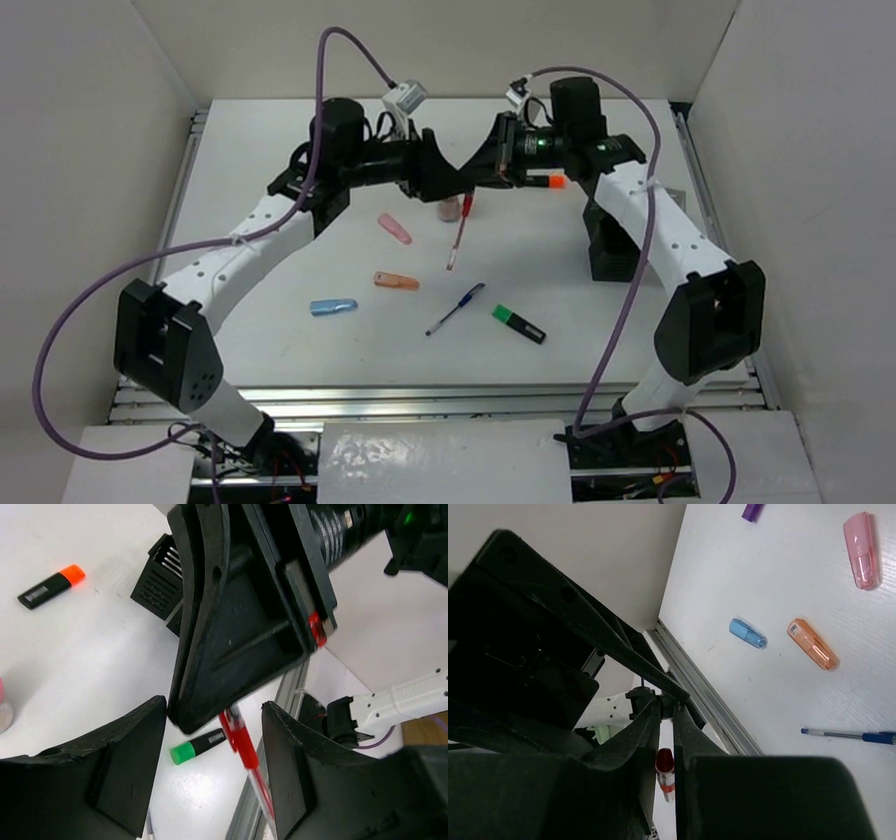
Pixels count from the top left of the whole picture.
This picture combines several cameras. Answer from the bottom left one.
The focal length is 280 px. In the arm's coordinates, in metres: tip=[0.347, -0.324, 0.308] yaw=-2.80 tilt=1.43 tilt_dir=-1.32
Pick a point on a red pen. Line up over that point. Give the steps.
Red pen: pixel (241, 742)
Where the gripper would land: (213, 705)
Gap right in the picture ≈ 0.027 m
Gap up in the picture ≈ -0.014 m
Picture right, in the arm's axes = (cos(yaw), sin(yaw)) = (cos(-2.80), sin(-2.80)) = (-0.942, -0.335)
Picture up, in the arm's axes = (-sin(yaw), cos(yaw)) = (0.335, -0.942)
Move = gap right × picture right + gap up × picture up = 0.027 × (-0.942, -0.335) + (-0.014) × (0.335, -0.942) = (-0.030, 0.004) m
Target = tip + move = (0.347, -0.324) + (-0.030, 0.004) = (0.317, -0.320) m
Distance to move = √((-0.030)² + 0.004²) = 0.030 m
Lined up to begin with (within 0.02 m)? 0.030 ≥ 0.02, so no
